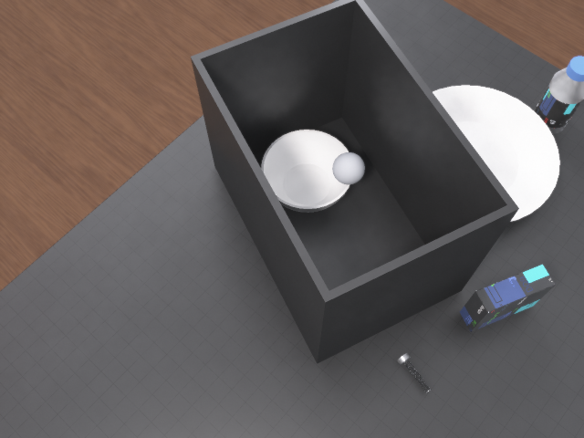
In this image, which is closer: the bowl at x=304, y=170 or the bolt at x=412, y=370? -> The bolt.
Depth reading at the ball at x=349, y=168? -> 74 cm.
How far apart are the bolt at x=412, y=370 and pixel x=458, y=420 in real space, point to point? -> 7 cm.
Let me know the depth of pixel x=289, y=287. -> 67 cm.
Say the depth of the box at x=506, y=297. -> 68 cm.
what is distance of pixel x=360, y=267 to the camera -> 77 cm.
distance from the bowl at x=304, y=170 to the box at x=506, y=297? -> 31 cm.
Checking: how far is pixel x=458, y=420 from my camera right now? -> 69 cm.
